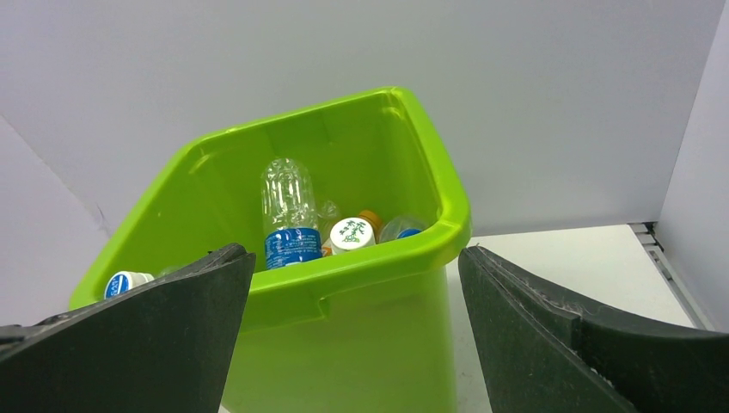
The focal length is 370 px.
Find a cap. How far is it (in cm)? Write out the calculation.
Position in the image: (352, 234)
Opposite edges: (330, 239), (372, 228)
Size in pixels = sqrt((372 - 330)**2 + (239 - 228)**2) = 43 px
True size ~ 2.9 cm
Distance from the camera = focal length * true size / size in pixels = 370 * 2.9 / 43 = 25.0 cm
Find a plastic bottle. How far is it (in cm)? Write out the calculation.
Position in the image: (287, 189)
Opposite edges: (263, 215), (315, 209)
Size in pixels = sqrt((315 - 263)**2 + (215 - 209)**2) = 52 px
True size ~ 6.2 cm
Distance from the camera = focal length * true size / size in pixels = 370 * 6.2 / 52 = 44.1 cm
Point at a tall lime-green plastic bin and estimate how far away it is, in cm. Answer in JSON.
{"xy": [342, 346], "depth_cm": 29.9}
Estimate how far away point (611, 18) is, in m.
0.501
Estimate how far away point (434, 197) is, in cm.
30.2
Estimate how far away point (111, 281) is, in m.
0.277
